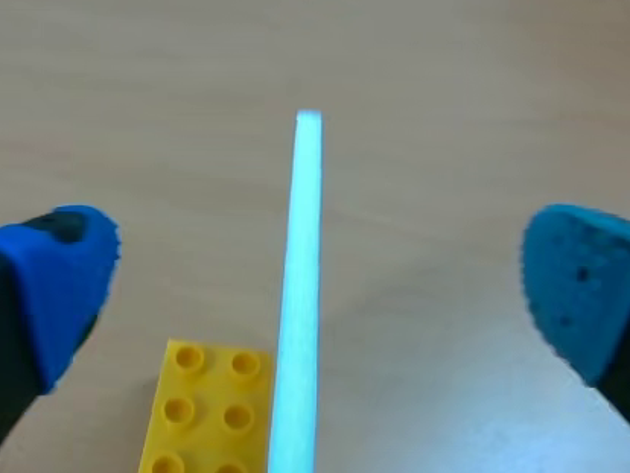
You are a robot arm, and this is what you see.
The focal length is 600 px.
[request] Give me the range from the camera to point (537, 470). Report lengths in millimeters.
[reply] I'd say 197mm.
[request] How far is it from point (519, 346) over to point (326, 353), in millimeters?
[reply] approx 72mm
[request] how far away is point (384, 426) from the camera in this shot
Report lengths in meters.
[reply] I'd estimate 0.197m.
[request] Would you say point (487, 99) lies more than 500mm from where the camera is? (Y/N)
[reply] N
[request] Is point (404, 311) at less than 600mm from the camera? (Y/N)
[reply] Y
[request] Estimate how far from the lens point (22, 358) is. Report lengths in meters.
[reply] Approximately 0.090m.
